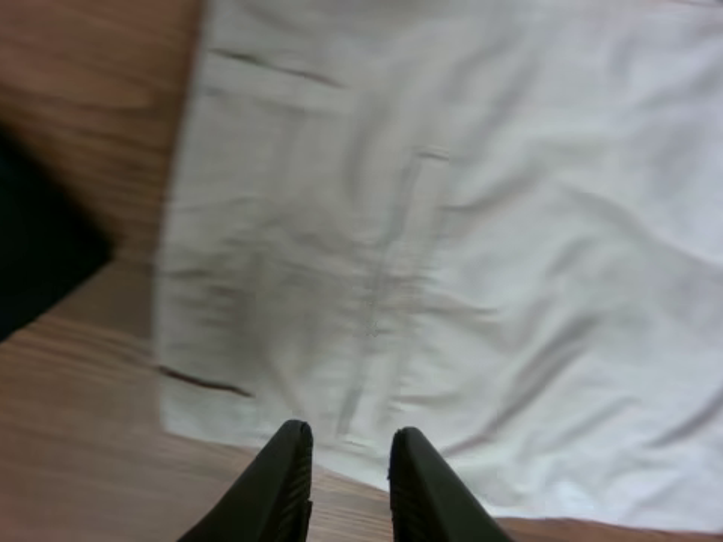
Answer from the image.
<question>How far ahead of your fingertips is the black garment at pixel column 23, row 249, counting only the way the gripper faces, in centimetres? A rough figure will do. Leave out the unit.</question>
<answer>13</answer>
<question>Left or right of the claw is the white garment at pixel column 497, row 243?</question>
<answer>right</answer>
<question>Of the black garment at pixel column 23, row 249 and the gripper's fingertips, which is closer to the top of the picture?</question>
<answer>the black garment at pixel column 23, row 249</answer>
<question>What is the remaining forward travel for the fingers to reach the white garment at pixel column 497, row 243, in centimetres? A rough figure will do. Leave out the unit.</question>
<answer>14</answer>
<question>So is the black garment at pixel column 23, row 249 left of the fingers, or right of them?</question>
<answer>left</answer>
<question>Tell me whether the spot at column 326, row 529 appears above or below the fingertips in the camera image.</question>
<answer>below</answer>
